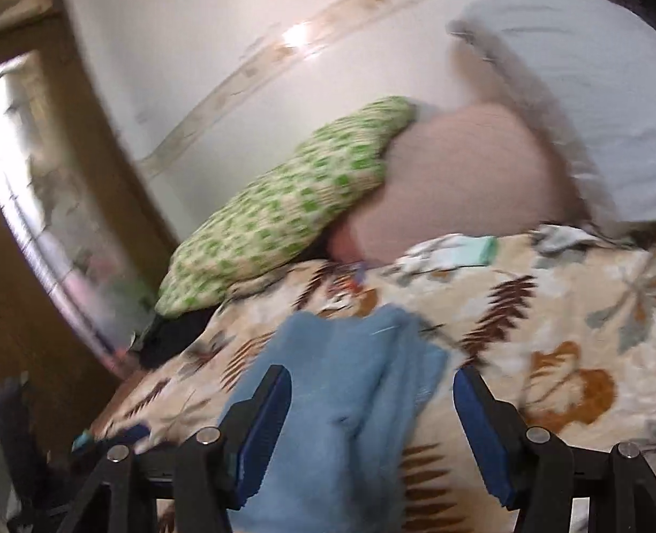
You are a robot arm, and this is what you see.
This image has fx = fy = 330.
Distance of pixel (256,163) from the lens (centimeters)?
The distance from the camera to pixel (256,163) is 105.9 cm.
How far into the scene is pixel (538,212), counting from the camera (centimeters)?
Relative to the camera, pixel (538,212) sits at a depth of 45.1 cm.
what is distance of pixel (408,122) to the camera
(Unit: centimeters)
The z-distance from the camera to pixel (408,122) is 69.9 cm.
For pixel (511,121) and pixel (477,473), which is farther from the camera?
Of pixel (511,121) and pixel (477,473), the one sitting further away is pixel (511,121).
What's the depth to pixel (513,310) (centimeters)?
The depth of pixel (513,310) is 35.2 cm.
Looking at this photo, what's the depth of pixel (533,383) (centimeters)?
Seen from the camera, pixel (533,383) lies at a depth of 23.4 cm.
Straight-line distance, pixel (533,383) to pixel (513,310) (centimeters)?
Going straight from pixel (533,383) to pixel (513,310) covers 13.6 cm.
